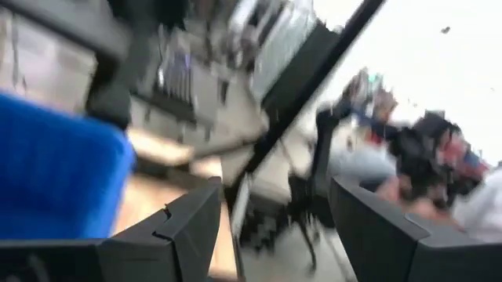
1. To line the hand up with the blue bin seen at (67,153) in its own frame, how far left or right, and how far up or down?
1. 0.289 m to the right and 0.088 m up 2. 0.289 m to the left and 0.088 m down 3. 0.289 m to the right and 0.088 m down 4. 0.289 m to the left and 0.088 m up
2
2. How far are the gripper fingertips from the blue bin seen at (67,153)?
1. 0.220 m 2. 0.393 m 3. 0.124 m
2
